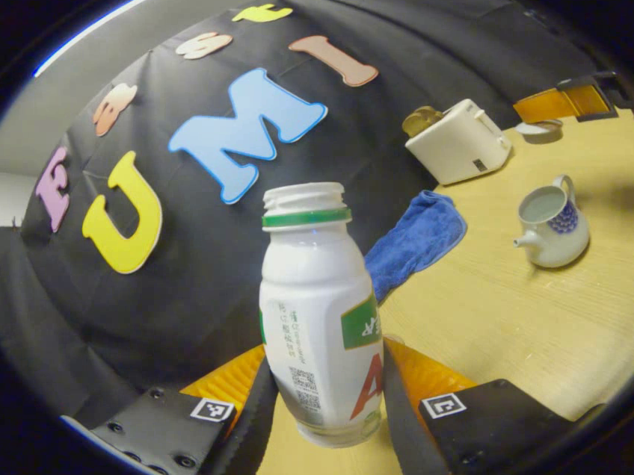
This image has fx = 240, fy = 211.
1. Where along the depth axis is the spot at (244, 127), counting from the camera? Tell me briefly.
Roughly 55.1 cm from the viewpoint.
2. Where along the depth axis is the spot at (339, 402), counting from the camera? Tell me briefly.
Roughly 8.6 cm from the viewpoint.
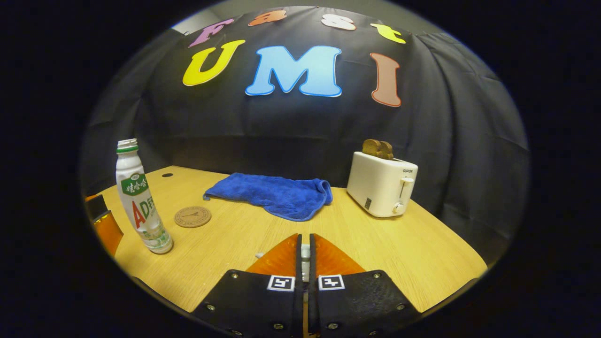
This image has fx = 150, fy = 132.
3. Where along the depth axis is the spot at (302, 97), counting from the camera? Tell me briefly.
Roughly 48.7 cm from the viewpoint.
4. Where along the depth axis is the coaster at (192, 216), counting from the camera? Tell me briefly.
Roughly 26.4 cm from the viewpoint.
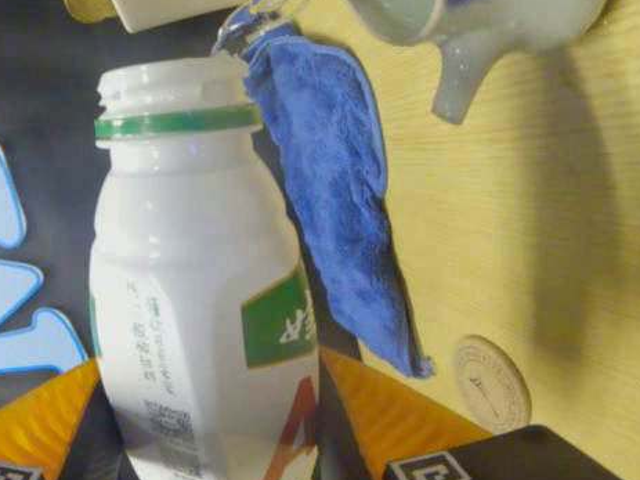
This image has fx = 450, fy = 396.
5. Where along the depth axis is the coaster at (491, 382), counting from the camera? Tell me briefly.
Roughly 28.1 cm from the viewpoint.
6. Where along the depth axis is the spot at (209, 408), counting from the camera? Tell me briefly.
Roughly 9.2 cm from the viewpoint.
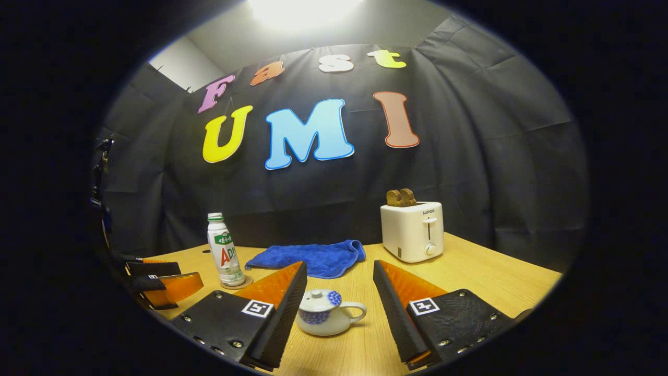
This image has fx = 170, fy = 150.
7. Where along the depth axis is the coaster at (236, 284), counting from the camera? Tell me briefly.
Roughly 28.2 cm from the viewpoint.
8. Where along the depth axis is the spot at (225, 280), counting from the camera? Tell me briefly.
Roughly 27.2 cm from the viewpoint.
